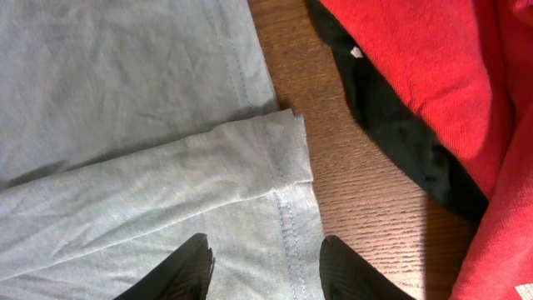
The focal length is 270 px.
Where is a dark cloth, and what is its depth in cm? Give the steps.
Location: (398, 132)
Edge pixels: (366, 133), (401, 103)
Apparent span = √((401 - 366)² + (133 - 103)²) = 46 px
True span ≈ 2.2 cm
Depth = focal length · true span / apparent span = 270 · 2.2 / 46 = 12.9 cm
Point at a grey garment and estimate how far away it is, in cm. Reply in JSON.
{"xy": [97, 220], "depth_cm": 16.1}
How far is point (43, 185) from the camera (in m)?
0.160
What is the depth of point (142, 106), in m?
0.151
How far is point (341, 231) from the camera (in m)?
0.153
